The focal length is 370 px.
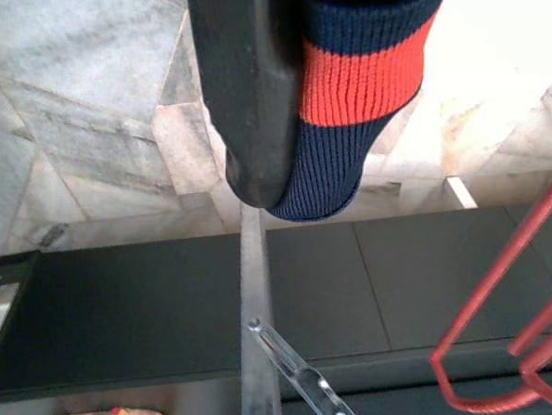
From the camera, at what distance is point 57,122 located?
0.813 metres

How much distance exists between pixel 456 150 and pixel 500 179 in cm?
20.7

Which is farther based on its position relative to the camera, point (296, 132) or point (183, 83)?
point (183, 83)

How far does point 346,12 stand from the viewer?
62 millimetres

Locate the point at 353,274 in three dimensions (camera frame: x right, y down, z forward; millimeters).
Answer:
(152, 133, 734)

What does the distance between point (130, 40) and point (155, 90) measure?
108mm

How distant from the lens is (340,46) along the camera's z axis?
0.067 m

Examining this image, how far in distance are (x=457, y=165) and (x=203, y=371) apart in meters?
0.841

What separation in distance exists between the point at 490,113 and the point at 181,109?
741 millimetres

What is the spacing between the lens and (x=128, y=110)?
81.4cm

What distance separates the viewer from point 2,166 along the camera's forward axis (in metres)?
0.878

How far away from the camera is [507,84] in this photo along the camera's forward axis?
0.860 metres

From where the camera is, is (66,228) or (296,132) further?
(66,228)

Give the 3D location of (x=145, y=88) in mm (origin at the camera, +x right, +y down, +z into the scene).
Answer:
(-275, -250, 781)

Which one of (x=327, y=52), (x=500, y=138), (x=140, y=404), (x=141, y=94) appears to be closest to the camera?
(x=327, y=52)

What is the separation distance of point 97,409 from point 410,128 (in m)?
0.904

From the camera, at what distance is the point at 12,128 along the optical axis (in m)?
0.812

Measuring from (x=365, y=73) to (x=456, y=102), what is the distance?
36.99 inches

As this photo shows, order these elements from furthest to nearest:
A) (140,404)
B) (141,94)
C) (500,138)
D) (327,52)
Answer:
1. (500,138)
2. (141,94)
3. (140,404)
4. (327,52)

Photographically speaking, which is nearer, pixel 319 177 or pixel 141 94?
pixel 319 177

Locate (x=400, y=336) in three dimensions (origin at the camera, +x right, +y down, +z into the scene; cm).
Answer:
(21.6, 22.5, 64.0)

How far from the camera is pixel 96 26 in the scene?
26.95 inches

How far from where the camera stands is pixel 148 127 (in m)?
0.847
